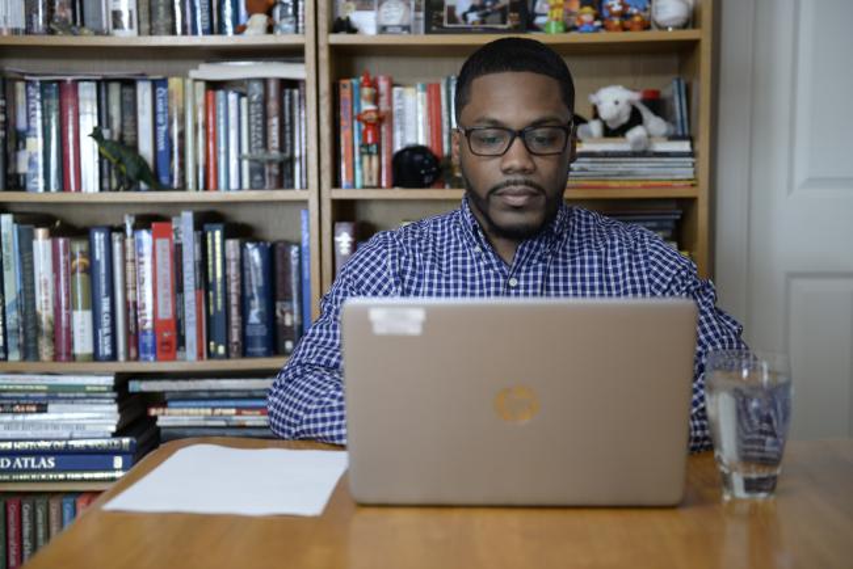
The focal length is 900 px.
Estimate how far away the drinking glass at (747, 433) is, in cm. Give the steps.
Opposite edges: (747, 350), (747, 498)
Real span: about 14.9 cm
Span in the image = 498 - 350 = 148 px
Depth = focal length * real span / span in the image = 900 * 14.9 / 148 = 90.6 cm
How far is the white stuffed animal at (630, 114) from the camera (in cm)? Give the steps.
Opposite edges: (588, 120), (671, 134)
Real span: about 20.6 cm
Span in the image = sqrt((671 - 588)^2 + (134 - 120)^2) = 84 px
Depth = focal length * real span / span in the image = 900 * 20.6 / 84 = 220.7 cm
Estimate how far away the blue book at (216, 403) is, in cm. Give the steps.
Opposite edges: (166, 403), (267, 403)
Real span: about 25.0 cm
Span in the image = 267 - 166 = 101 px
Depth = focal length * real span / span in the image = 900 * 25.0 / 101 = 222.8 cm
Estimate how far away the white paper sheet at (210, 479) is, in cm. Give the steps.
Opposite edges: (117, 494), (327, 502)
Real span: about 22.8 cm
Span in the image = sqrt((327 - 117)^2 + (502 - 494)^2) = 210 px
Depth = focal length * real span / span in the image = 900 * 22.8 / 210 = 97.7 cm
